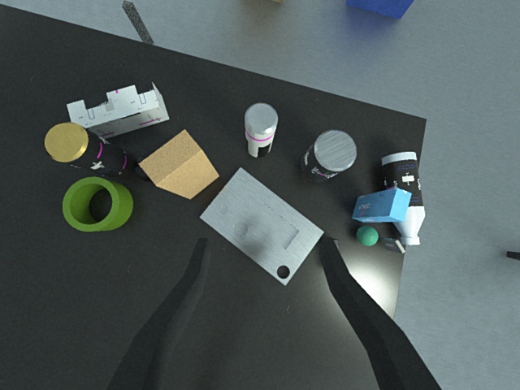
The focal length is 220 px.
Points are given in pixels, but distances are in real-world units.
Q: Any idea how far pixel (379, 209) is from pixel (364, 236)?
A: 8.0cm
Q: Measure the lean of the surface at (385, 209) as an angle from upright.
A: 0 degrees
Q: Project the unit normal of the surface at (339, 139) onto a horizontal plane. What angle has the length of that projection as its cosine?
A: 90 degrees
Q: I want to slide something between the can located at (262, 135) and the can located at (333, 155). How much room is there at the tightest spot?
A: 7.2cm
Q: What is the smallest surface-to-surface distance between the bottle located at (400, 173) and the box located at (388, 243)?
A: 1.5cm
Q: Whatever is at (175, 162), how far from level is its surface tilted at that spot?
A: 0 degrees
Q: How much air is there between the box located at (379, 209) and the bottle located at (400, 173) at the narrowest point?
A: 2.6cm
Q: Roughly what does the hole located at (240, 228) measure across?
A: 2.9cm
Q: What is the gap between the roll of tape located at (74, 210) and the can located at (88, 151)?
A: 0.8cm
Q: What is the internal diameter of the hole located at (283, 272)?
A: 2.6cm
